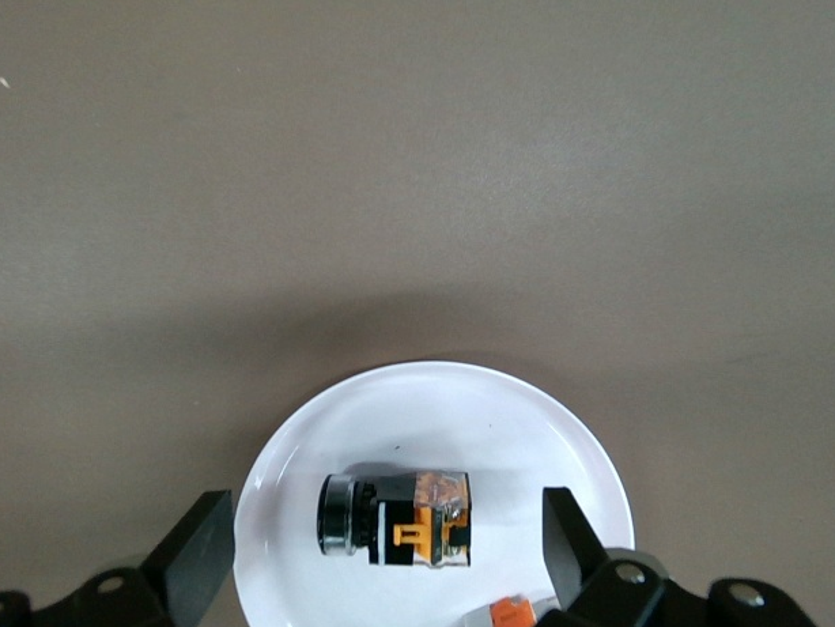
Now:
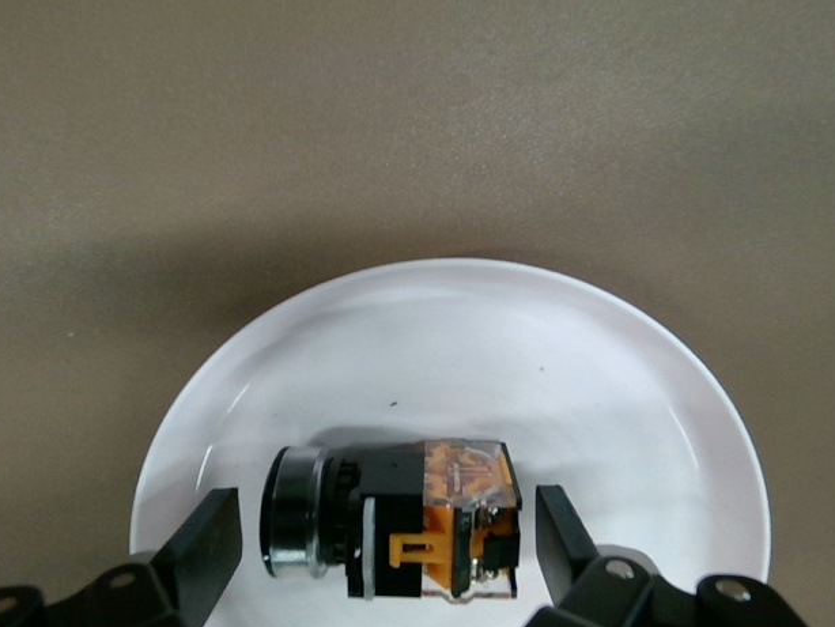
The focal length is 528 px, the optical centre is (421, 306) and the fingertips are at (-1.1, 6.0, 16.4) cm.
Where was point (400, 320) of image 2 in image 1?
[402, 395]
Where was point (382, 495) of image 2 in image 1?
[389, 501]
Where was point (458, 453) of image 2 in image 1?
[437, 479]
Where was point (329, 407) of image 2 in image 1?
[356, 450]
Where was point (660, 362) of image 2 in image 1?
[563, 424]
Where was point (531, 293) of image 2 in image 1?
[484, 380]
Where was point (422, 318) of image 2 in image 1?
[416, 394]
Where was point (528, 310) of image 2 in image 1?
[482, 390]
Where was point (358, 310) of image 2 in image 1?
[375, 389]
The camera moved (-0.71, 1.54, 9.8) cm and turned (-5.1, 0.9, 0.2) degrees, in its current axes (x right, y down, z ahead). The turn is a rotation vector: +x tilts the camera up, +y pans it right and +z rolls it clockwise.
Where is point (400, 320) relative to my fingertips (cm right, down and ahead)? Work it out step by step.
In image 1: (402, 395)
Lens distortion: small
Without the rotation = (402, 395) rotated by (5.1, -0.9, -0.2) degrees = (394, 347)
Parallax in y = 347 - 320 = 27 px
Pixels from centre = 347 - 306 = 41 px
Depth = (focal length * move down - pixels from centre * move ahead) / parallax = (528 * 1.54 - 41 * 9.8) / 27 = (813.12 - 401.8) / 27 = 411.32 / 27 = 15.2 cm
Right of the camera = (x - centre x) * depth / focal length = (400 - 421) * 15.2 / 528 = -0.6 cm
Down from the camera = (y - centre y) * depth / focal length = (320 - 306) * 15.2 / 528 = 0.4 cm
From the fingertips = (right, down, depth) - fingertips = (-0.6, 0.4, 15.2) - (-1.1, 6.0, 16.4) = (0.5, -5.6, -1.2) cm
Between the fingers? no
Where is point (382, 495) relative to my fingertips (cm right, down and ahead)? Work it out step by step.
In image 1: (389, 501)
Lens distortion: small
Without the rotation = (389, 501) rotated by (5.1, -0.9, -0.2) degrees = (382, 449)
Parallax in y = 449 - 495 = -46 px
Pixels from centre = 449 - 306 = 143 px
Depth = (focal length * move down - pixels from centre * move ahead) / parallax = (528 * 1.54 - 143 * 9.8) / (-46) = (813.12 - 1401.4) / (-46) = -588.28 / (-46) = 12.8 cm
Right of the camera = (x - centre x) * depth / focal length = (382 - 421) * 12.8 / 528 = -0.9 cm
Down from the camera = (y - centre y) * depth / focal length = (495 - 306) * 12.8 / 528 = 4.6 cm
From the fingertips = (right, down, depth) - fingertips = (-0.9, 4.6, 12.8) - (-1.1, 6.0, 16.4) = (0.2, -1.4, -3.6) cm
Between the fingers? maybe
